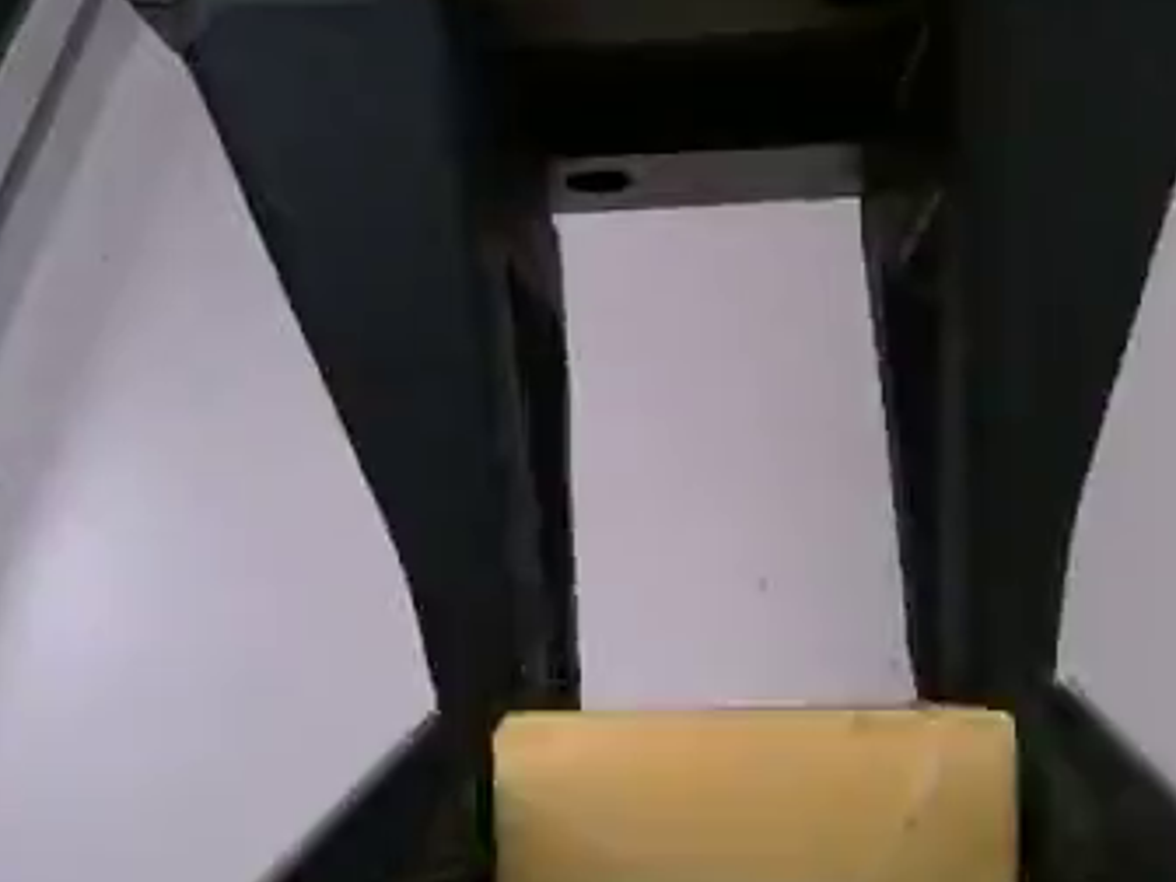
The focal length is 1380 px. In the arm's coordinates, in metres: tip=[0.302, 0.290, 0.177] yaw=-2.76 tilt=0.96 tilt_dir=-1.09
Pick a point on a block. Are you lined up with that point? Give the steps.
Block: pixel (757, 855)
Where the gripper would land if lowered straight down: (763, 767)
Offset right in the picture ≈ 0.001 m
Offset up in the picture ≈ -0.007 m
Picture right, in the arm's axes = (cos(yaw), sin(yaw)) = (cos(-2.76), sin(-2.76)) = (-0.928, -0.372)
Picture up, in the arm's axes = (-sin(yaw), cos(yaw)) = (0.372, -0.928)
Move = offset right × picture right + offset up × picture up = 0.001 × (-0.928, -0.372) + (-0.007) × (0.372, -0.928) = (-0.004, 0.006) m
Goal = tip + move = (0.302, 0.290) + (-0.004, 0.006) = (0.298, 0.296) m
Length of the move = √((-0.004)² + 0.006²) = 0.007 m
Lined up (within 0.02 m)? 0.007 < 0.02, so yes
